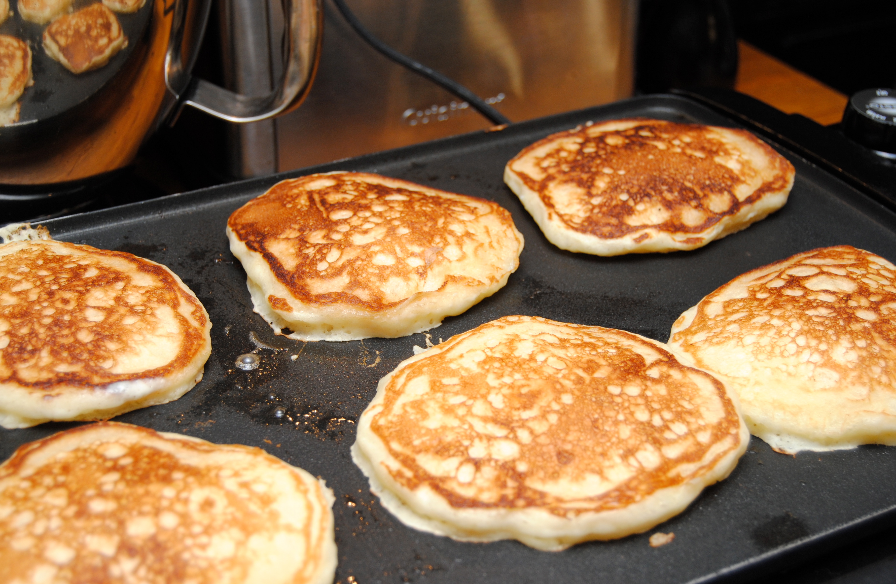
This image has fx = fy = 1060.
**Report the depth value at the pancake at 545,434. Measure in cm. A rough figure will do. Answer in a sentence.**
The estimated depth of the pancake at 545,434 from the camera is 31 centimeters.

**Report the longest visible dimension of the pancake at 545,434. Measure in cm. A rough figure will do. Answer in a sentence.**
In the real world, the longest dimension of the pancake at 545,434 is about 11 centimeters.

